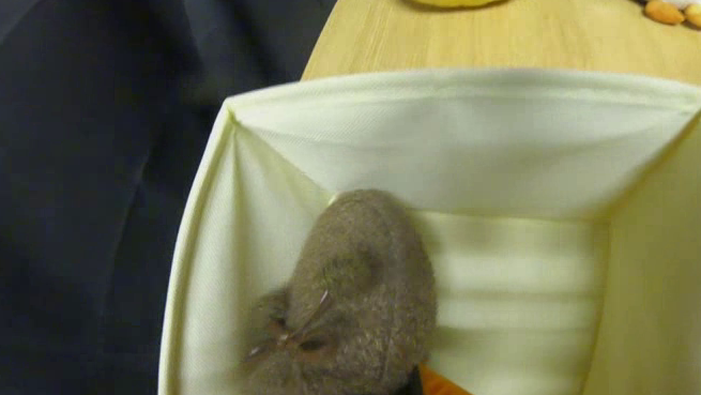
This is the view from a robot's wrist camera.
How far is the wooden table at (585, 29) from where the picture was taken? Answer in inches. 10.3 inches
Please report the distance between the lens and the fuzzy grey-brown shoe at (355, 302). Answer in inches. 5.3 inches
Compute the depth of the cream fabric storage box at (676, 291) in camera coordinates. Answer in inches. 3.5 inches
